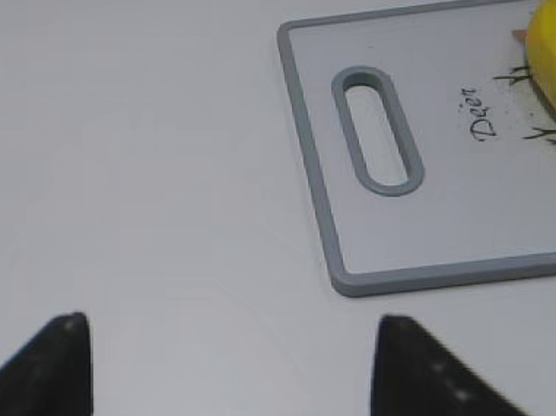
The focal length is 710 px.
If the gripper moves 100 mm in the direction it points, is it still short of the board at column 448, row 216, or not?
Yes.

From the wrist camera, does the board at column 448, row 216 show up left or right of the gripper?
Right.

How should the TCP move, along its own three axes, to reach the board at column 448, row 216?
Right: 127 mm, down: 89 mm, forward: 271 mm.

